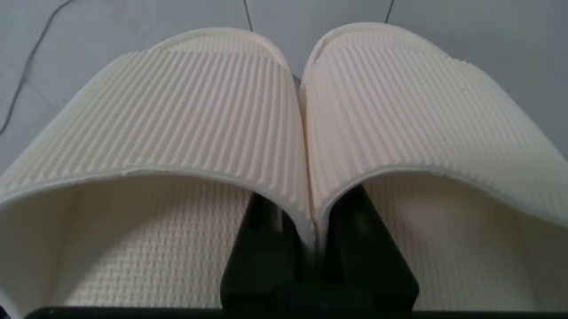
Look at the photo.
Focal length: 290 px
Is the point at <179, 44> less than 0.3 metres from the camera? yes
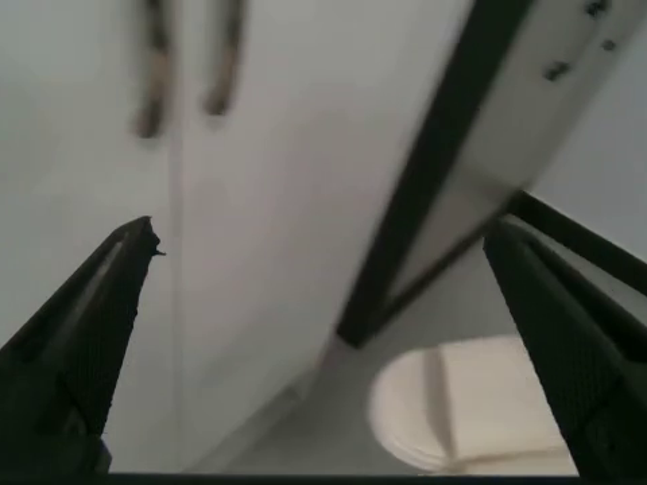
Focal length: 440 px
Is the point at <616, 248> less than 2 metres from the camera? yes
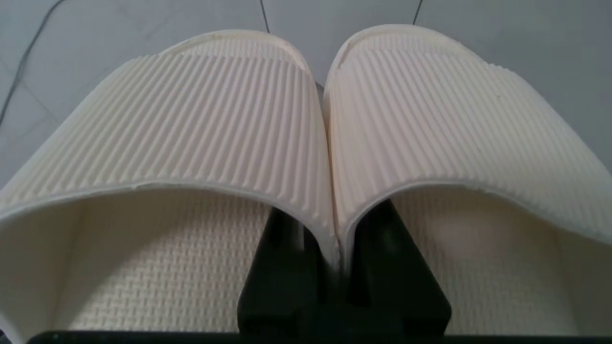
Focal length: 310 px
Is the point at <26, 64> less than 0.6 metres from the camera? no
